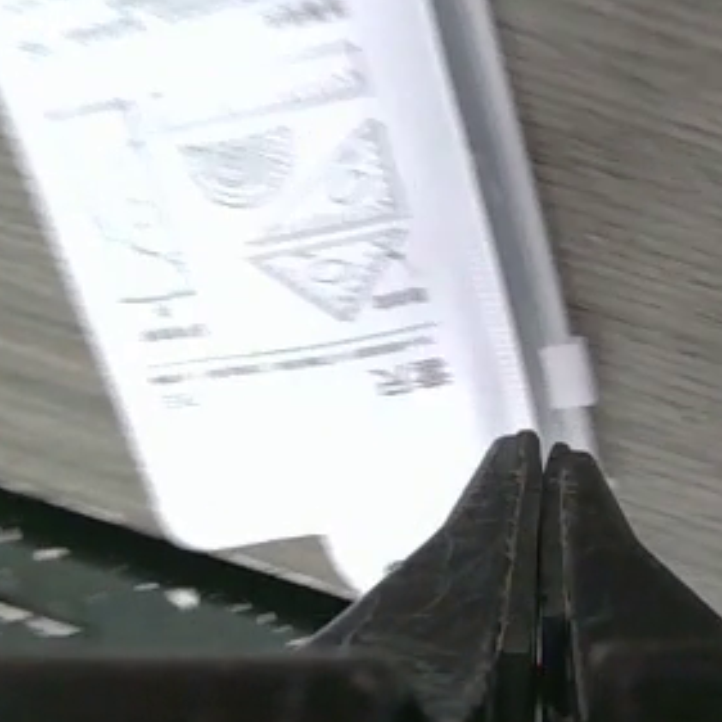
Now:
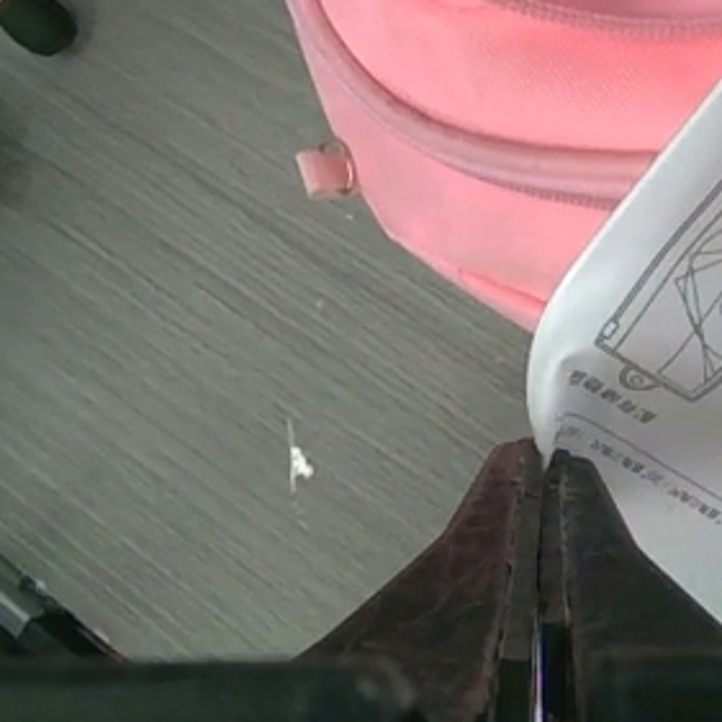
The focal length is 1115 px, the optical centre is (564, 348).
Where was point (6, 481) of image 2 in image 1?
out of view
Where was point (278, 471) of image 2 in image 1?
out of view
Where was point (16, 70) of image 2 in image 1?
out of view
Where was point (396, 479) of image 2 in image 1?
out of view
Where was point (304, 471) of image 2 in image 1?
out of view
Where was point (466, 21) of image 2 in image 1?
out of view
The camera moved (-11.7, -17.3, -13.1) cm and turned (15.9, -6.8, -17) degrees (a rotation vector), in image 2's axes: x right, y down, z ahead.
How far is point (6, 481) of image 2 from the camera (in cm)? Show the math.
Match in image 1: out of view, so can't triangulate
Estimated depth ≈ 40.5 cm
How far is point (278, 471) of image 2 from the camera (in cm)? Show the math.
Match in image 1: out of view, so can't triangulate
Estimated depth ≈ 37.1 cm
